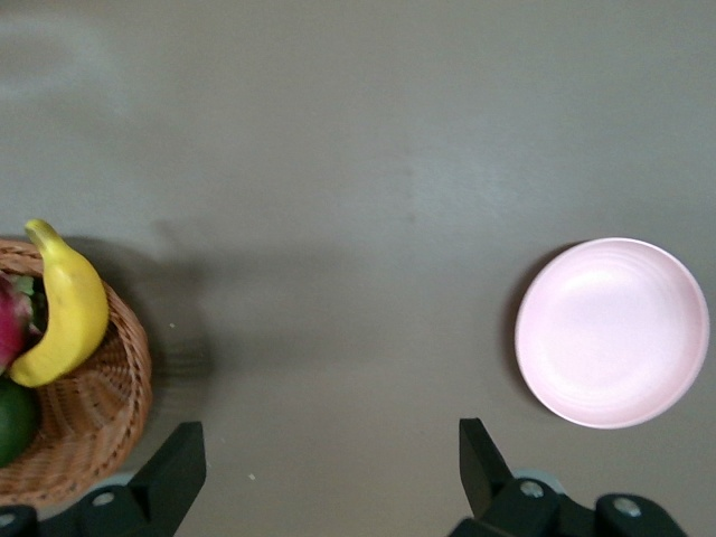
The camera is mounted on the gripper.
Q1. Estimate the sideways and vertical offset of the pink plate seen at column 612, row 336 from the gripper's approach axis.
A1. right: 27.8 centimetres and down: 4.2 centimetres

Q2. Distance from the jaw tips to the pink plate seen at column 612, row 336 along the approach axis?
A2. 28.1 centimetres

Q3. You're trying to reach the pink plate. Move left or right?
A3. right

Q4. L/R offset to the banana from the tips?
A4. left: 20.9 centimetres

